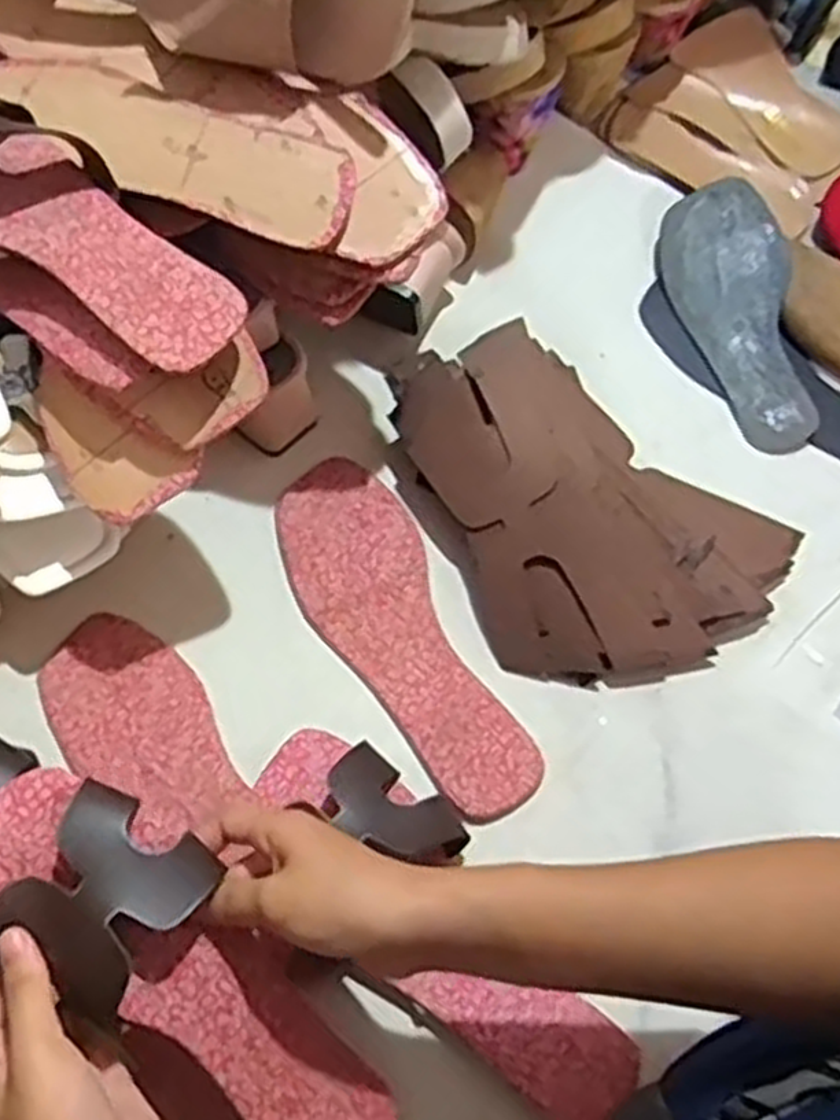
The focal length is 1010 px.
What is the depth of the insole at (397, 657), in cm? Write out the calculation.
Opposite edges: (307, 471), (498, 819)
Actual size ≈ 23.7 cm
Size in the image = √((498 - 307)² + (819 - 471)²) = 397 px
Depth = focal length · actual size / size in the image = 1010 · 23.7 / 397 = 60.3 cm
